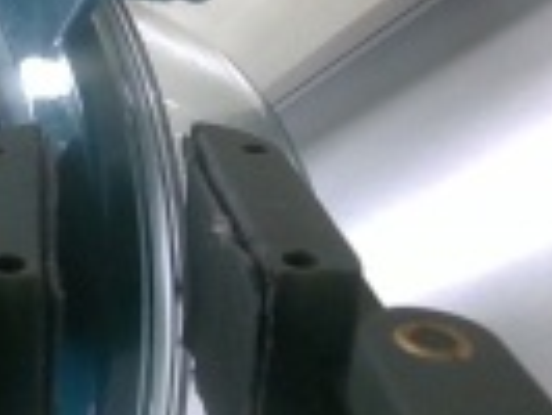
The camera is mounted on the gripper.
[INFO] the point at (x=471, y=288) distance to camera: 23.1 centimetres
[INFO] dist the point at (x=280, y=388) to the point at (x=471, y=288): 15.5 centimetres
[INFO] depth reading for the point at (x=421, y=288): 24.6 centimetres
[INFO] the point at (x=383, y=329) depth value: 7.7 centimetres
